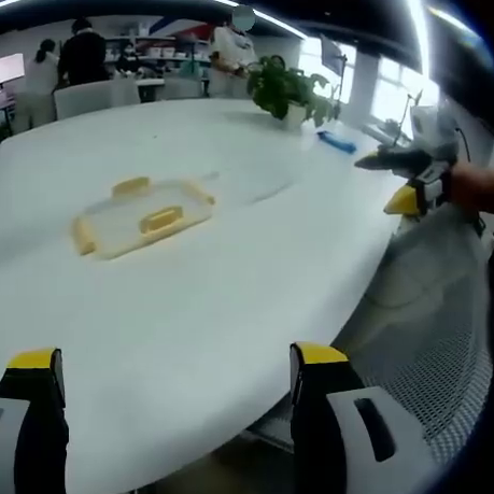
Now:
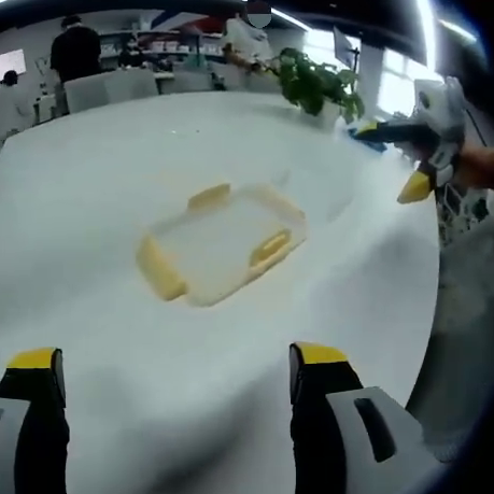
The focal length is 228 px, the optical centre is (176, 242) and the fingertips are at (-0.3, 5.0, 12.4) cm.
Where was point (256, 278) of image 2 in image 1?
[152, 243]
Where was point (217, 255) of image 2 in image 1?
[126, 227]
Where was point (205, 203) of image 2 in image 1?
[129, 192]
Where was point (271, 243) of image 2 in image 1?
[159, 216]
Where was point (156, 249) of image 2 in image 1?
[83, 222]
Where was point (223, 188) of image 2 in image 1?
[143, 180]
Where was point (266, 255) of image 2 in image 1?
[158, 226]
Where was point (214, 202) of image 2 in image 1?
[137, 192]
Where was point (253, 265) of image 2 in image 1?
[144, 232]
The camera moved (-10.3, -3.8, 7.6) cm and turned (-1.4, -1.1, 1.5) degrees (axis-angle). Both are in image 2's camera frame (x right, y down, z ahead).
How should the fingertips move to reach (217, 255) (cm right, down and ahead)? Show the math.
Same point in image 1: (126, 227)
Lens distortion: small
Without the rotation = (126, 227) rotated by (1.4, 1.1, -1.5) degrees = (130, 223)
Parallax in x = 130 - 217 = -87 px
Pixels from centre = 130 - 176 = -46 px
Depth = (focal length · move right - pixels from centre · move ahead) / parallax = (228 · (-10.3) - (-46) · 7.6) / (-87) = (-2348.4 - (-349.6)) / (-87) = -1998.8 / (-87) = 23.0 cm
Right of the camera = (x - centre x) · depth / focal length = (217 - 176) · 23.0 / 228 = 4.1 cm
Down from the camera = (y - centre y) · depth / focal length = (255 - 242) · 23.0 / 228 = 1.3 cm
Offset = (right, down, depth) - fingertips = (4.1, 1.3, 23.0) - (-0.3, 5.0, 12.4) = (4.4, -3.7, 10.6) cm
Would closing now pinch that exact spot? no
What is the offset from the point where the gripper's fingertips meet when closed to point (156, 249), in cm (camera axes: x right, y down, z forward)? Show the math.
Same point in image 1: (83, 222)
Lens distortion: too large to triangulate
Depth by eye ≈ 22.3 cm
Right of the camera = (x - centre x) · depth / focal length = (156 - 176) · 22.3 / 228 = -2.0 cm
Down from the camera = (y - centre y) · depth / focal length = (249 - 242) · 22.3 / 228 = 0.7 cm
Offset = (right, down, depth) - fingertips = (-2.0, 0.7, 22.3) - (-0.3, 5.0, 12.4) = (-1.7, -4.3, 9.9) cm
Would closing now pinch that exact spot? no
